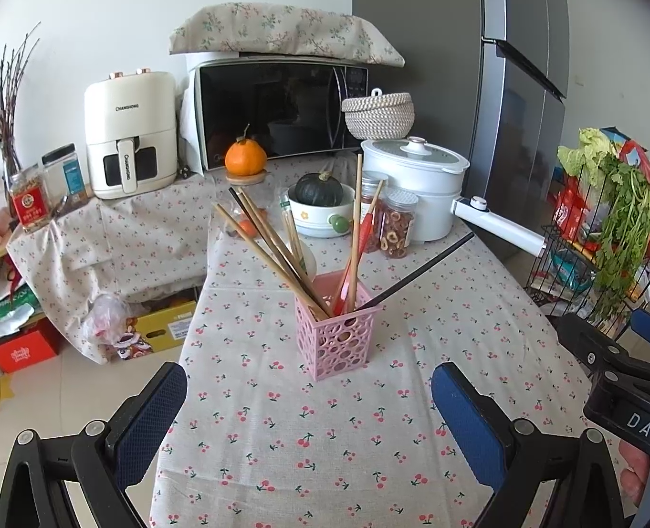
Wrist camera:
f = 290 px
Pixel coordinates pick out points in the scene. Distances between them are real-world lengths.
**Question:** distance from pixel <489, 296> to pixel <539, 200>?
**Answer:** ~41.4 in

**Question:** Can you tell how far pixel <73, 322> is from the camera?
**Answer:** It's 21.4 in away.

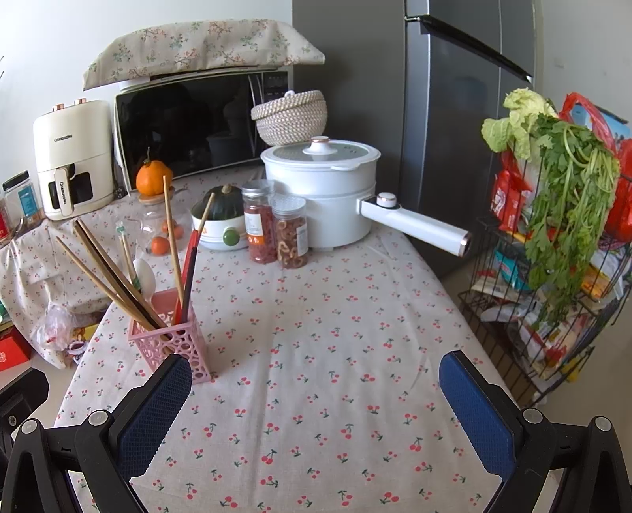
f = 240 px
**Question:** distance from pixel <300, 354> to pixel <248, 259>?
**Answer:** ~9.9 in

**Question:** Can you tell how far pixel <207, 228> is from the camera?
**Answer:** It's 21.1 in away.

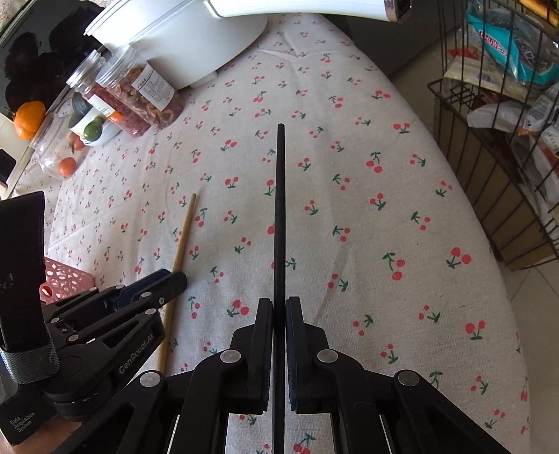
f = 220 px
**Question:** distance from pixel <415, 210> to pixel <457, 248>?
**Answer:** ~1.5 in

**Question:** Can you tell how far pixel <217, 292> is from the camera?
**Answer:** It's 7.4 in away.

